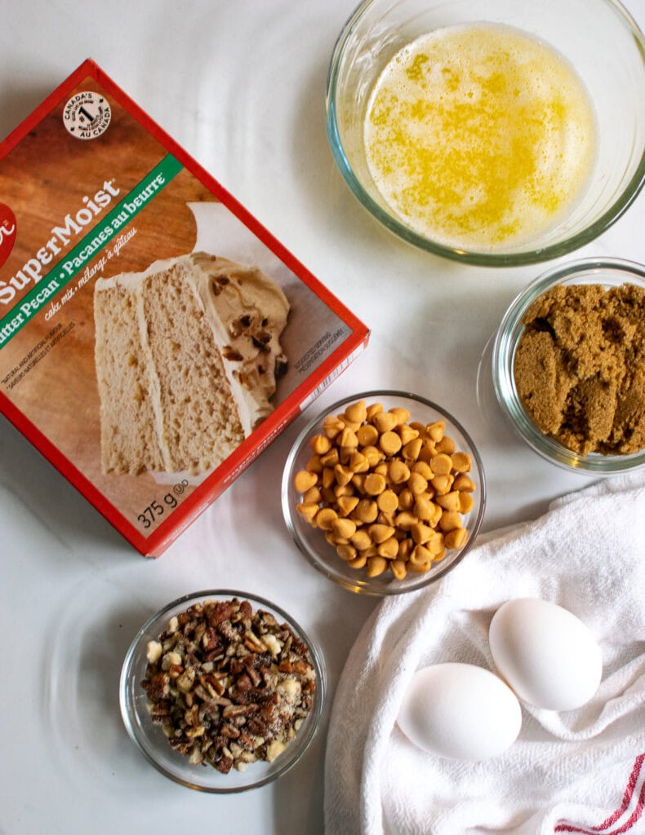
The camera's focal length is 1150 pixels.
**Give me the range from the camera to the bowl of butterscotch chip at 384,492.
A) 508 mm
B) 1631 mm
C) 910 mm**
A

**What is the depth value of the bowl of chopped pecan at 222,691?
A) 1104 mm
B) 512 mm**
B

**how far apart the melted butter in bowl at 479,136 and the bowl of chopped pecan at 222,691
A) 460 mm
B) 750 mm
C) 282 mm
D) 173 mm**
C

**What's the range from the camera to the melted butter in bowl at 479,136?
A) 1063 mm
B) 542 mm**
B

**Depth estimate for the small glass bowl at 317,536, please.
A) 538 mm
B) 249 mm**
A

**How far from the camera would you say the surface at 469,141 is?
A) 152 mm
B) 81 mm
C) 542 mm
D) 287 mm**
C

**Any idea how far the small glass bowl at 317,536 is from the surface at 286,539?**
18 mm.

**How far back from the lens is the surface at 286,539?
A) 1146 mm
B) 2393 mm
C) 4995 mm
D) 549 mm**
D

